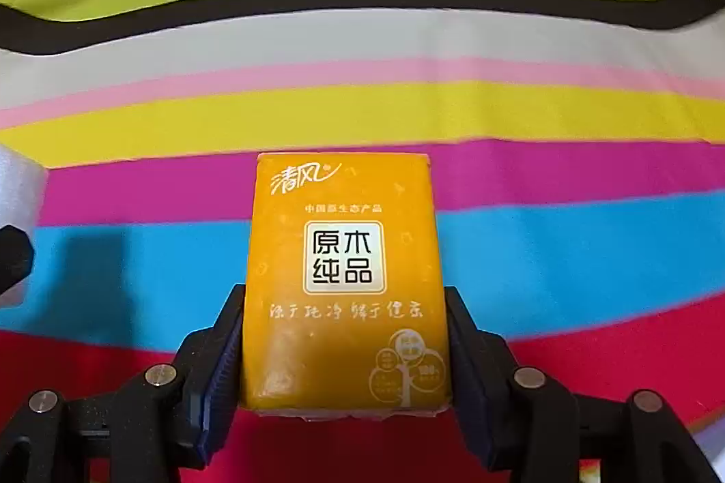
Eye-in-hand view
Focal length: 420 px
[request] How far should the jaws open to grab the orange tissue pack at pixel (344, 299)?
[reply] Approximately 4.7 cm.
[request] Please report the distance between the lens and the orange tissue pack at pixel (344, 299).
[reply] The camera is 9.4 cm from the orange tissue pack at pixel (344, 299).
